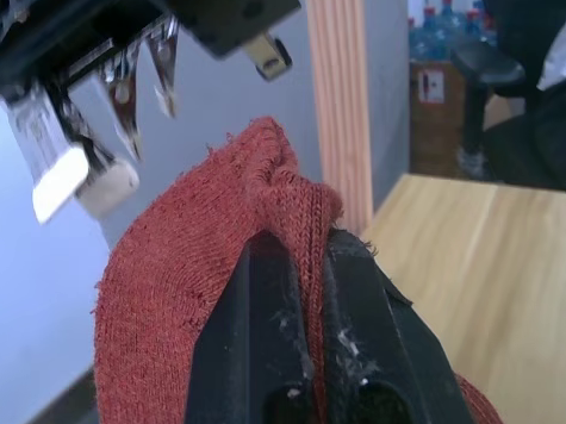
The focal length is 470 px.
Q: Compute the depth of pixel (198, 348) in camera coordinates.
A: ~6.4 centimetres
Q: Find the distance between pixel (472, 141) and pixel (198, 348).
A: ~103.0 centimetres
Q: What distance is pixel (547, 161) from the camera at?
A: ~91.7 centimetres
